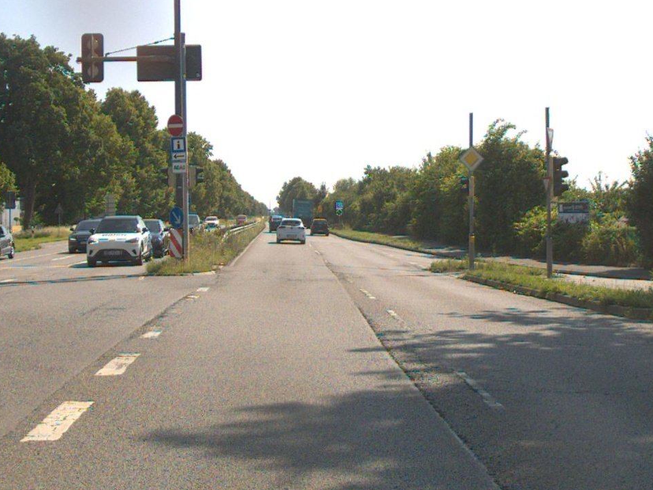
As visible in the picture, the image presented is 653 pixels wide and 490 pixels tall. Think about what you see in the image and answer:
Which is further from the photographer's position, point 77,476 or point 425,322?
point 425,322

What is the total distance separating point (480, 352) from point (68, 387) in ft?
15.1

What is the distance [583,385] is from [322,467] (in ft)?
13.2

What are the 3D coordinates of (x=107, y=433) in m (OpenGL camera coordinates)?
(-1.53, -1.26, -7.71)

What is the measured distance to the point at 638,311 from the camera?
16.6 metres

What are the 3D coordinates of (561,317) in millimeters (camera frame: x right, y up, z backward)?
(3425, -1007, -16266)

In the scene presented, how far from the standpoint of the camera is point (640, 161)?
43.4 metres

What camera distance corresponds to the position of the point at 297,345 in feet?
42.0

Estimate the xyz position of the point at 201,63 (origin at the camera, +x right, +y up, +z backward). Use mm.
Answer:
(-3707, 5090, -32336)

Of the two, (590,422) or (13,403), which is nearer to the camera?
(590,422)

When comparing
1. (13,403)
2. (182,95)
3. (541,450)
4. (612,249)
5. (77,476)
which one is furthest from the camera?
(612,249)

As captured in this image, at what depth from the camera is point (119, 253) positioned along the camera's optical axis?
119 feet

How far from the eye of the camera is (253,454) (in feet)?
23.3

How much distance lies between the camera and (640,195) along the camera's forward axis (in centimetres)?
4396

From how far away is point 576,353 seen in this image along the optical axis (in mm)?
12093

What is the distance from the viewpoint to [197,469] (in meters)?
6.64

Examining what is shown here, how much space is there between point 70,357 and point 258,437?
477 cm

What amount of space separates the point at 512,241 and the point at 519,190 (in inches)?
108

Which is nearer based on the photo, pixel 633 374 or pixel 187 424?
pixel 187 424

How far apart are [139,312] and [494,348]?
6.55 metres

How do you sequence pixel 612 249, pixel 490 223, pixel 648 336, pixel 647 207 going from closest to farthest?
1. pixel 648 336
2. pixel 647 207
3. pixel 612 249
4. pixel 490 223

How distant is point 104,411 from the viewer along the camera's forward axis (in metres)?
8.53

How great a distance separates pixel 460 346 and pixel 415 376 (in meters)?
2.31
